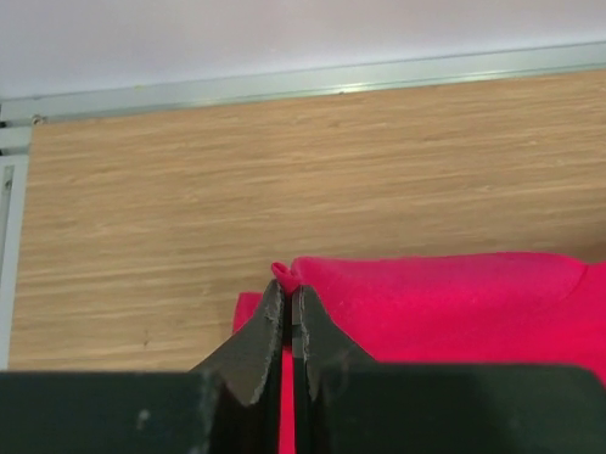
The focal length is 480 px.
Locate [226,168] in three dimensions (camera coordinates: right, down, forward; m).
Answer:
(-0.064, -0.049, 0.407)

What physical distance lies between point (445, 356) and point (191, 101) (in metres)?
0.31

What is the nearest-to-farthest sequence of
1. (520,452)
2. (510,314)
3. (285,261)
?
(520,452) → (510,314) → (285,261)

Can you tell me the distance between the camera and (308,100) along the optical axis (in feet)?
1.39

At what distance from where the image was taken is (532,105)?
412mm

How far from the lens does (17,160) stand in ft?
1.44

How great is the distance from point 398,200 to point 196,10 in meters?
0.22

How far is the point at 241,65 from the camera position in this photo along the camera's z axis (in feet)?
1.43

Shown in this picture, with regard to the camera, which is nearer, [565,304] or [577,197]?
[565,304]

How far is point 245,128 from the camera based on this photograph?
41.8cm

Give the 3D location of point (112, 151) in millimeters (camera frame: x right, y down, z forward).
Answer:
(-166, -66, 418)

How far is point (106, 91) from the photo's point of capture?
1.483 ft

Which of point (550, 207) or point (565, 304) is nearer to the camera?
point (565, 304)

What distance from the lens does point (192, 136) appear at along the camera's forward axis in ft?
1.37

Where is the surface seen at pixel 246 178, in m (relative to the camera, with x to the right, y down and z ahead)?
(-0.047, -0.041, 0.403)

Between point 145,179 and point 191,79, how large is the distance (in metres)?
0.11

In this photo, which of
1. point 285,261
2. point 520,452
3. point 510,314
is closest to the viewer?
point 520,452

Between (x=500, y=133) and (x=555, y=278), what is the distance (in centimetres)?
13.8

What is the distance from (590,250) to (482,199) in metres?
0.09

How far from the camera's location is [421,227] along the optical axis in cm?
38.1

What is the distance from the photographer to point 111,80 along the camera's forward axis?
44.3 cm

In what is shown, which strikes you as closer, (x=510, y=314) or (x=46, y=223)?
(x=510, y=314)

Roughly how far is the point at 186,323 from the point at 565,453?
35.6 centimetres
